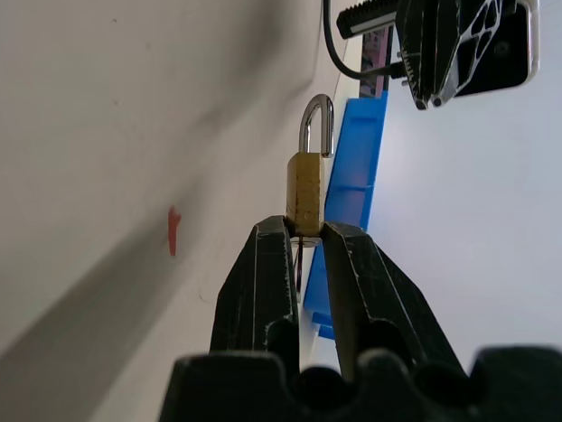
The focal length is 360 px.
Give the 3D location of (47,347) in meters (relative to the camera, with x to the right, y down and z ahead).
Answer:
(-0.050, 0.029, 0.075)

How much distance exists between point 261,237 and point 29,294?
5.1 cm

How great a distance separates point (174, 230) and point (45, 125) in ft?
0.180

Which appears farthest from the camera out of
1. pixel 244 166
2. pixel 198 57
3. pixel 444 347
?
pixel 244 166

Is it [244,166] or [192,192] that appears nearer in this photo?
[192,192]

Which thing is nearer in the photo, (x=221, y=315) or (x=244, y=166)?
(x=221, y=315)

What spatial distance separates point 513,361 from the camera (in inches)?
2.11

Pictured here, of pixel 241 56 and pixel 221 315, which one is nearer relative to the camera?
pixel 221 315

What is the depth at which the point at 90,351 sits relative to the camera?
86mm

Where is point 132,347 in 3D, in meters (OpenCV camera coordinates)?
(-0.043, 0.039, 0.101)

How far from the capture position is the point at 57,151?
0.070 meters

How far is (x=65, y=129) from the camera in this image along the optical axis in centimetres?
7.1

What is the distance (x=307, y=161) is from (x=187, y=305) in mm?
69

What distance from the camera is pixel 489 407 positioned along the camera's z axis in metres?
0.048

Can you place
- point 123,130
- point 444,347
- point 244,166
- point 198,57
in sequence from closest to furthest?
point 444,347 < point 123,130 < point 198,57 < point 244,166

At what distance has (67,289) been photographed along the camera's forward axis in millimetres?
77

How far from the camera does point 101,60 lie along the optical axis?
7.7 cm

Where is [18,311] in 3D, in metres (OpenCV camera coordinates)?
(-0.051, 0.019, 0.068)

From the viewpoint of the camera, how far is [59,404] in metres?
0.079

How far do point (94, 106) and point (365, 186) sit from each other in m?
0.403

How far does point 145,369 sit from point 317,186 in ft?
0.254

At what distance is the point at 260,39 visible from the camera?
0.537 ft

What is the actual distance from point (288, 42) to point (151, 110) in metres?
0.137
